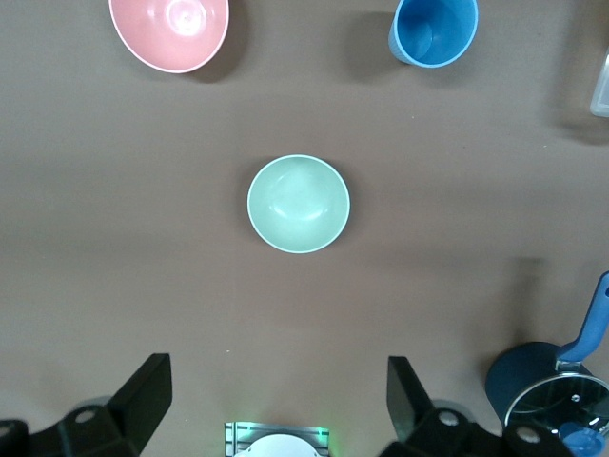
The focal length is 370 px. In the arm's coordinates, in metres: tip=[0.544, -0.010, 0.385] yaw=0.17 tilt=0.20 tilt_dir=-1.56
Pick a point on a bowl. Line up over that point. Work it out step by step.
Bowl: pixel (299, 204)
Going straight down, the gripper lands at: (304, 189)
Gap right in the picture ≈ -0.008 m
Gap up in the picture ≈ -0.022 m
Picture right, in the arm's axes = (cos(yaw), sin(yaw)) = (cos(0.17), sin(0.17)) = (0.986, 0.169)
Picture up, in the arm's axes = (-sin(yaw), cos(yaw)) = (-0.169, 0.986)
Move = gap right · picture right + gap up · picture up = -0.008 · (0.986, 0.169) + (-0.022) · (-0.169, 0.986) = (-0.004, -0.023) m
New position = tip + move = (0.544, -0.010) + (-0.004, -0.023) = (0.540, -0.033) m
Length of the move = √((-0.004)² + (-0.023)²) = 0.023 m
Lined up to begin with (within 0.02 m)? 0.023 ≥ 0.02, so no
